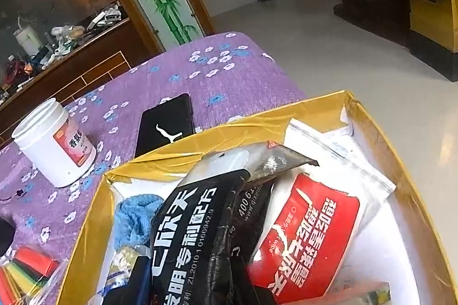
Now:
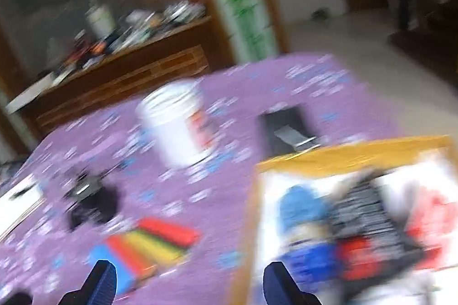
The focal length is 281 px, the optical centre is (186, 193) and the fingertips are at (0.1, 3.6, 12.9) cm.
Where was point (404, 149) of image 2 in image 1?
[272, 121]
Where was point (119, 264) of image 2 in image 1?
out of view
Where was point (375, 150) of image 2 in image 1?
[234, 130]
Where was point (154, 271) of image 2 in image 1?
[24, 303]
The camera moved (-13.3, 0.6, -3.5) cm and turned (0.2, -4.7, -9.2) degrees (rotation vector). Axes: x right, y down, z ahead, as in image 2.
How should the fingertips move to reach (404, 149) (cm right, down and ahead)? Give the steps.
In image 1: (272, 121)
Lens distortion: too large to triangulate
Estimated depth ≈ 22.8 cm
Right of the camera ≈ 23.1 cm
Down from the camera ≈ -4.6 cm
Offset = (right, down, depth) - fingertips = (23.1, -4.6, 22.8) - (0.1, 3.6, 12.9) = (23.0, -8.2, 9.9) cm
Between the fingers? no
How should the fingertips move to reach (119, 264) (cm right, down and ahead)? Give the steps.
In image 1: out of view, so can't triangulate
Estimated depth ≈ 29.6 cm
Right of the camera ≈ -7.3 cm
Down from the camera ≈ 7.9 cm
Offset = (right, down, depth) - fingertips = (-7.3, 7.9, 29.6) - (0.1, 3.6, 12.9) = (-7.4, 4.3, 16.7) cm
Between the fingers? no
